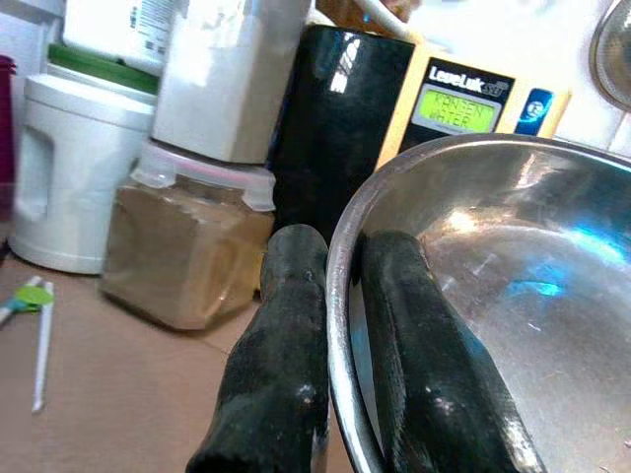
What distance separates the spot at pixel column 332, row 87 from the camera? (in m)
0.366 metres
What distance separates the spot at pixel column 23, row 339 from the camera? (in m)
0.273 metres
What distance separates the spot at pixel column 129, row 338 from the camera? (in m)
0.311 metres
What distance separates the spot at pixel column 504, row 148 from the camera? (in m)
0.146 metres
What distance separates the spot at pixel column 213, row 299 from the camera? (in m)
0.331 metres
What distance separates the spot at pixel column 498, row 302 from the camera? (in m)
0.141 metres
